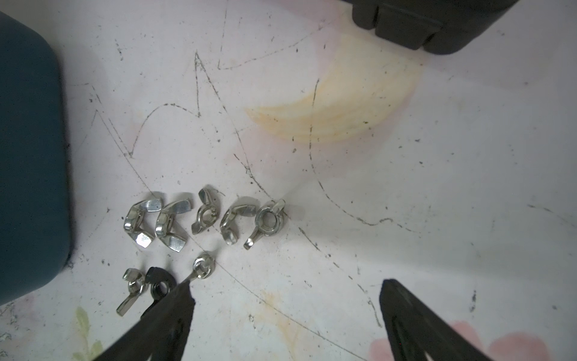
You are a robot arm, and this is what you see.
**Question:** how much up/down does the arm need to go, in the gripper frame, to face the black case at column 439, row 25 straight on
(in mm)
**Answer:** up 106

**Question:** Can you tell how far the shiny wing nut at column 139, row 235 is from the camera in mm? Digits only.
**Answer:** 163

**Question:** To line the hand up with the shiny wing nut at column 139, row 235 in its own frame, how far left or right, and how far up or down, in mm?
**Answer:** left 119, then down 24

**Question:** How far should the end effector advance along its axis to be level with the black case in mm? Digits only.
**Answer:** 64

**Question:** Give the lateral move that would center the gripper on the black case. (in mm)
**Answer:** right 79

